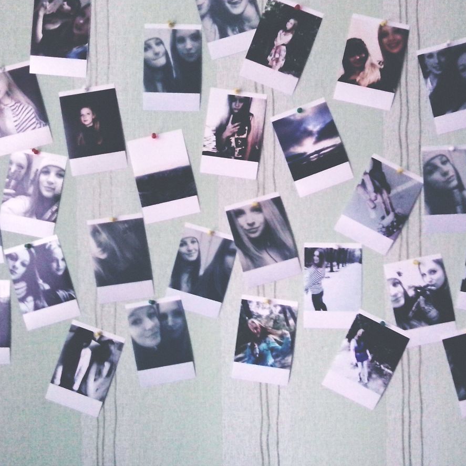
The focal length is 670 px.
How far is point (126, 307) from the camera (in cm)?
78.7
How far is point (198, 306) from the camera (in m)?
0.784
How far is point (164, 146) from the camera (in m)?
0.777
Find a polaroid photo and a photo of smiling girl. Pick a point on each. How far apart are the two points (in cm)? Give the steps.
Polaroid photo: pixel (281, 44), depth ≈ 76.8 cm
Photo of smiling girl: pixel (14, 108), depth ≈ 77.9 cm
Gap across the image ≈ 31.6 cm
Depth gap = 77.9 − 76.8 = 1.1 cm
Total distance = √(gap across the image² + depth gap²) = √(31.6² + 1.1²) = 31.6 cm
